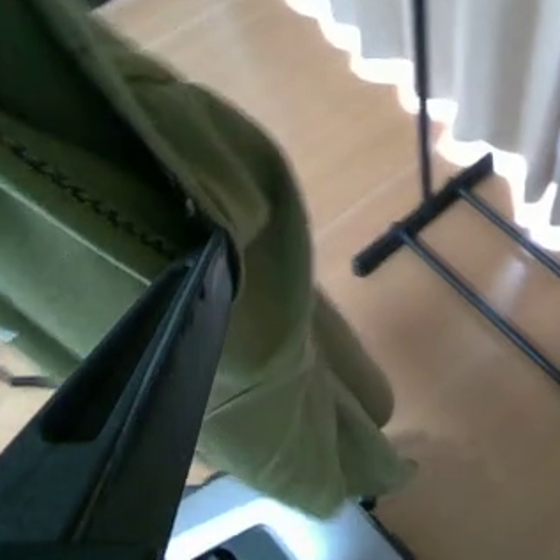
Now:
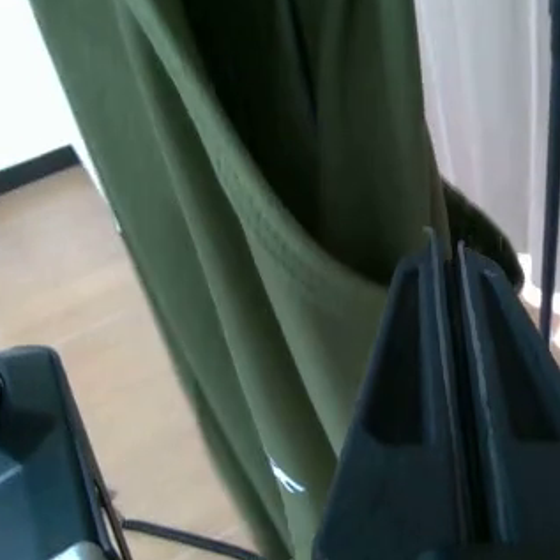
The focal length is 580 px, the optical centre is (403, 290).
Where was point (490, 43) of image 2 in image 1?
out of view
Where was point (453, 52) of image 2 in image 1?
out of view
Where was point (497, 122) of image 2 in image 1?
out of view
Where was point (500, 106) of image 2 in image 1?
out of view
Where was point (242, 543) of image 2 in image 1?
hidden
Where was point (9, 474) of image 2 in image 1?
out of view
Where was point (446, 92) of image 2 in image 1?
out of view
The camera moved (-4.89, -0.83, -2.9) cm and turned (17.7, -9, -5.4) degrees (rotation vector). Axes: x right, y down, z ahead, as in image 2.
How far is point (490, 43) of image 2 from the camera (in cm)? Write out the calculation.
In image 1: out of view, so can't triangulate
Estimated depth ≈ 93.6 cm
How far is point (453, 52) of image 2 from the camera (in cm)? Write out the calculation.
In image 1: out of view, so can't triangulate
Estimated depth ≈ 103.3 cm
